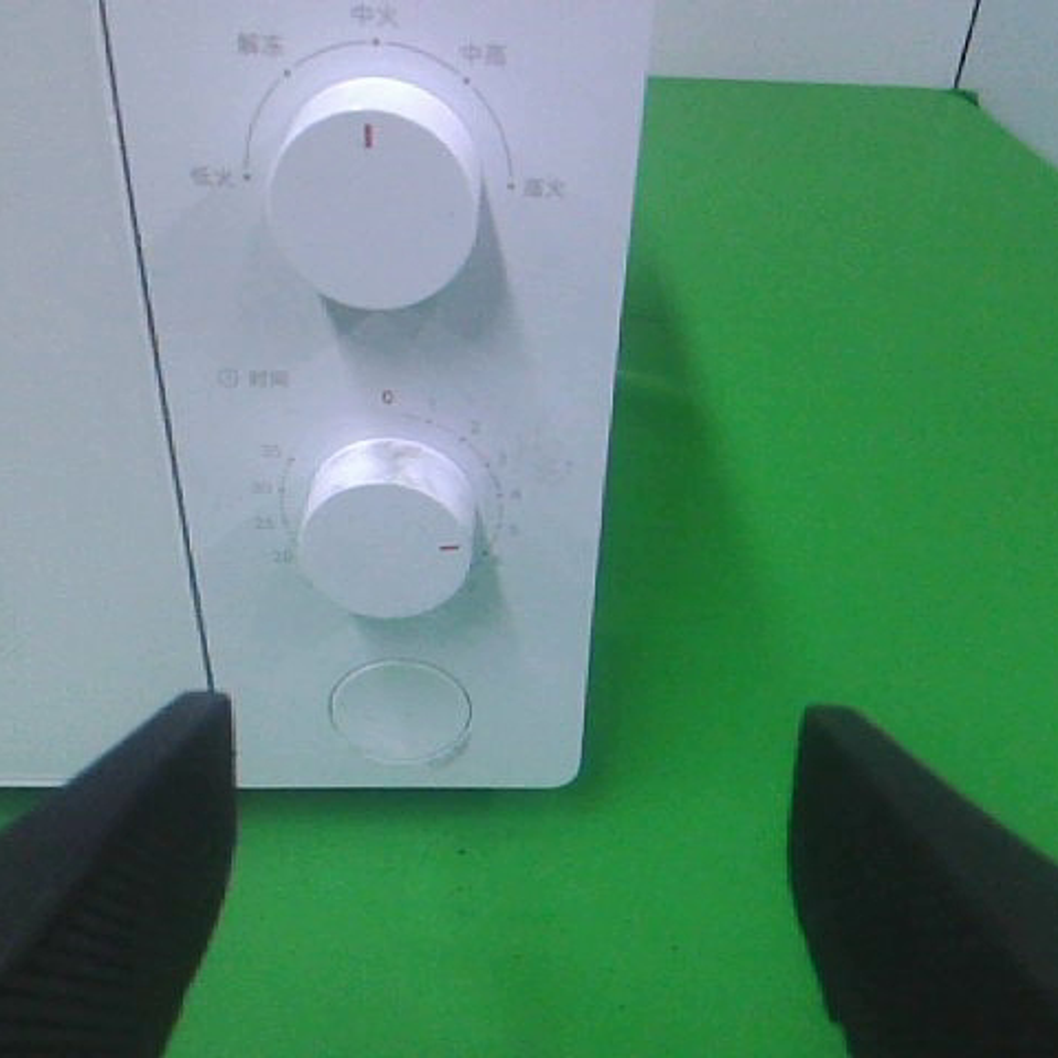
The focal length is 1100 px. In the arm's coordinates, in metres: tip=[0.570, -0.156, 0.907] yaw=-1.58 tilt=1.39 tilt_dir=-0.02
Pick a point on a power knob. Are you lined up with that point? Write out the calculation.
Power knob: pixel (371, 195)
Going straight down, the gripper lands: below the image
Error right in the image ≈ -0.027 m
Error up in the image ≈ 0.101 m
Image right, in the arm's axes = (cos(yaw), sin(yaw)) = (cos(-1.58), sin(-1.58)) = (-0.009, -1.000)
Image up, in the arm's axes = (-sin(yaw), cos(yaw)) = (1.000, -0.009)
Move = error right × image right + error up × image up = -0.027 × (-0.009, -1.000) + 0.101 × (1.000, -0.009) = (0.101, 0.026) m
Target = tip + move = (0.570, -0.156) + (0.101, 0.026) = (0.671, -0.130) m
Distance to move = √(0.101² + 0.026²) = 0.104 m
Lined up (within 0.02 m)? 0.104 ≥ 0.02, so no
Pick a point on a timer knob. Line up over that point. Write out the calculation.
Timer knob: pixel (391, 523)
Going straight down, the gripper lands: below the image
Error right in the image ≈ -0.024 m
Error up in the image ≈ 0.103 m
Image right, in the arm's axes = (cos(yaw), sin(yaw)) = (cos(-1.58), sin(-1.58)) = (-0.009, -1.000)
Image up, in the arm's axes = (-sin(yaw), cos(yaw)) = (1.000, -0.009)
Move = error right × image right + error up × image up = -0.024 × (-0.009, -1.000) + 0.103 × (1.000, -0.009) = (0.103, 0.023) m
Target = tip + move = (0.570, -0.156) + (0.103, 0.023) = (0.673, -0.133) m
Distance to move = √(0.103² + 0.023²) = 0.106 m
Already lined up (within 0.02 m)? 0.106 ≥ 0.02, so no
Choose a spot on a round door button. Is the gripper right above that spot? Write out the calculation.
Round door button: pixel (400, 713)
Going straight down, the gripper lands: below the image
Error right in the image ≈ -0.024 m
Error up in the image ≈ 0.120 m
Image right, in the arm's axes = (cos(yaw), sin(yaw)) = (cos(-1.58), sin(-1.58)) = (-0.009, -1.000)
Image up, in the arm's axes = (-sin(yaw), cos(yaw)) = (1.000, -0.009)
Move = error right × image right + error up × image up = -0.024 × (-0.009, -1.000) + 0.120 × (1.000, -0.009) = (0.120, 0.023) m
Target = tip + move = (0.570, -0.156) + (0.120, 0.023) = (0.690, -0.133) m
Distance to move = √(0.120² + 0.023²) = 0.122 m
Lined up (within 0.02 m)? 0.122 ≥ 0.02, so no
